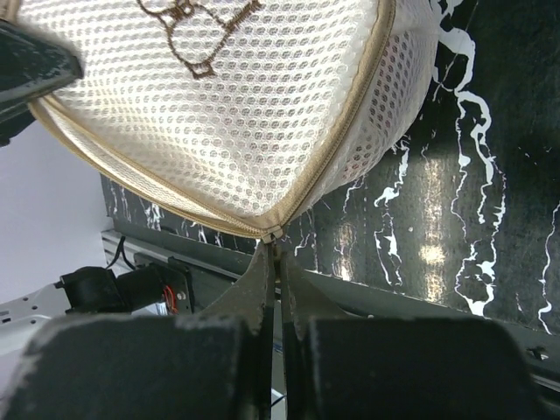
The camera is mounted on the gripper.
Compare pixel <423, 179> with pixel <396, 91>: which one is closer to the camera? pixel <396, 91>
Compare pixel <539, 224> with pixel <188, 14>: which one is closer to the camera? pixel <188, 14>
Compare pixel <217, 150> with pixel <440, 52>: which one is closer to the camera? pixel <217, 150>
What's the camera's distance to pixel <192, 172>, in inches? about 5.7 inches
